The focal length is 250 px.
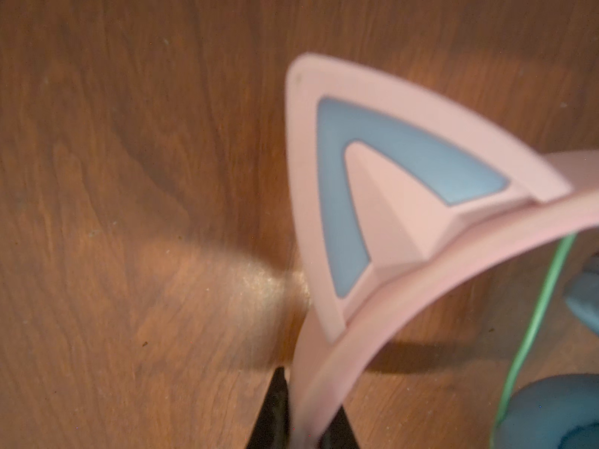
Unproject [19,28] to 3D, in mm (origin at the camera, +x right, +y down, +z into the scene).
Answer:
(-88, -58, 83)

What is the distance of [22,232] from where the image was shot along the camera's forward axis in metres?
0.10

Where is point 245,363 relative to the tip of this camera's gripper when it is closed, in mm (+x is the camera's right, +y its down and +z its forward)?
(-30, 19, 47)

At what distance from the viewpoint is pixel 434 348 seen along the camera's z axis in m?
0.15

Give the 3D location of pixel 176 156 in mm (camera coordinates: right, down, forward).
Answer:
(-48, -25, 99)

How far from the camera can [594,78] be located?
0.10m

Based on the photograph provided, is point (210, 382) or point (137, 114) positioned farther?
point (210, 382)

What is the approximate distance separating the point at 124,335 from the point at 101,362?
2.2cm

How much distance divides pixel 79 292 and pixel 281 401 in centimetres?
10.6

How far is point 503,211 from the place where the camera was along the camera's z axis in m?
0.05

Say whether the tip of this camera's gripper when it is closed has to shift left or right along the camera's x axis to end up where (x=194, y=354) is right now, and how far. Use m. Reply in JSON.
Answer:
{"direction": "left", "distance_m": 0.057}

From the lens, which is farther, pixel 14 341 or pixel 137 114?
pixel 14 341

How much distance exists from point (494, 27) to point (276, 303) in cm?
13.8

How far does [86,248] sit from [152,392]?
0.09 meters

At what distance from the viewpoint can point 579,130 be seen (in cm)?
11.0

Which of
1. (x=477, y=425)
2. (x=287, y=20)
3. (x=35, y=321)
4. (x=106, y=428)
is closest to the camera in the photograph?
(x=287, y=20)

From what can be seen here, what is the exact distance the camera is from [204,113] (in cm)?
9.5

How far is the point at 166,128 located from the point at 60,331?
109mm

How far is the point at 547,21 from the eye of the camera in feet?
0.31

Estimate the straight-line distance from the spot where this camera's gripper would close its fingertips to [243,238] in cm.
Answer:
5.8

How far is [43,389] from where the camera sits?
0.439ft

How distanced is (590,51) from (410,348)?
0.486 ft

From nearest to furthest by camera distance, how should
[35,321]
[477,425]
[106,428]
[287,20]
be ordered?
1. [287,20]
2. [35,321]
3. [106,428]
4. [477,425]

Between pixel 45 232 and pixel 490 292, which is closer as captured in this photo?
pixel 45 232

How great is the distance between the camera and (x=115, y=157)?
0.321 feet

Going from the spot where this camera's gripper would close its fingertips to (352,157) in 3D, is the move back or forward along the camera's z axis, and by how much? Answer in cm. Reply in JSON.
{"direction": "back", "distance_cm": 4.4}

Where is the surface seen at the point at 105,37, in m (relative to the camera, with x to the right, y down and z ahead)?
(-0.063, -0.057, 0.085)
